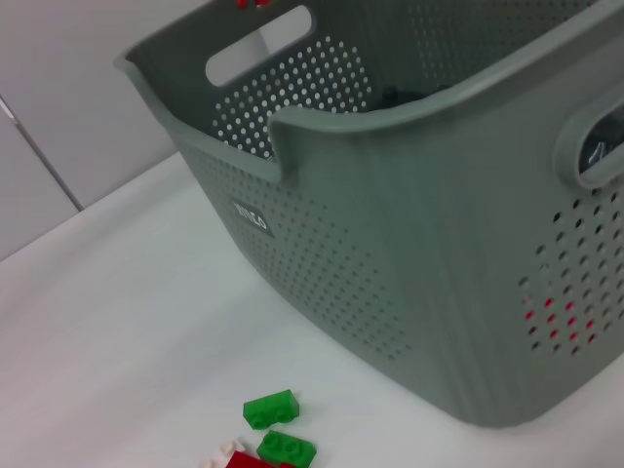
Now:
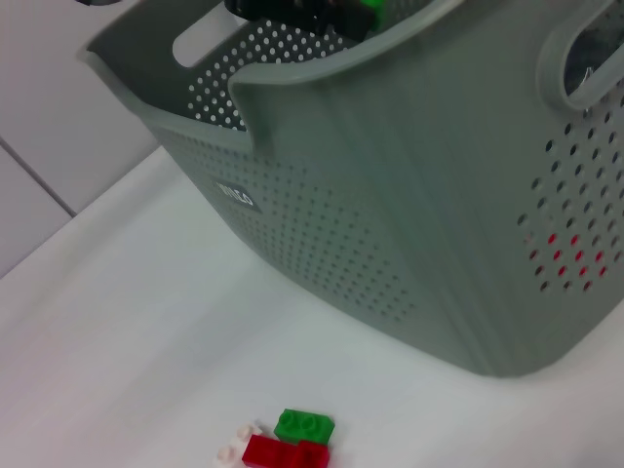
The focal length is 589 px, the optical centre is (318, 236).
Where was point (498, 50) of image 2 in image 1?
[521, 126]
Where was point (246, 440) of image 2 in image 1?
[228, 455]
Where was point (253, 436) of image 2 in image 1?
[235, 452]
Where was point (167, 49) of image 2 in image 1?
[200, 67]
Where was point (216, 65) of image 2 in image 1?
[245, 88]
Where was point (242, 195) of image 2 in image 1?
[257, 218]
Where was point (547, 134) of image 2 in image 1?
[556, 206]
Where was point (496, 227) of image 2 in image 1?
[498, 286]
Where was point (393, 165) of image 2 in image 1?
[411, 216]
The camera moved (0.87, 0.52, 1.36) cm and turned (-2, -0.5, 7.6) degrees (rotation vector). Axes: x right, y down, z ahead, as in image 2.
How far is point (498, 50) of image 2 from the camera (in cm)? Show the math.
In image 1: (521, 126)
Lens distortion: small
Corrected for the turn = (521, 126) rotated by (2, 0.5, -7.6) degrees = (510, 78)
Parallax in y = 78 - 50 = 28 px
Pixels from centre = 78 - 236 = -158 px
Depth = (focal length × move down - pixels from centre × move ahead) / parallax = (589 × 0.52 - (-158) × 1.36) / 28 = (306.28 - (-214.88)) / 28 = 521.16 / 28 = 18.6 cm
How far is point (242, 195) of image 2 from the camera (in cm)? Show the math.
In image 1: (257, 218)
Lens distortion: small
Corrected for the turn = (257, 218) rotated by (2, 0.5, -7.6) degrees = (259, 205)
Parallax in x = 259 - 242 = 17 px
Pixels from centre = 259 - 318 = -59 px
Depth = (focal length × move right - pixels from centre × move ahead) / parallax = (589 × 0.87 - (-59) × 1.36) / 17 = (512.43 - (-80.24)) / 17 = 592.67 / 17 = 34.9 cm
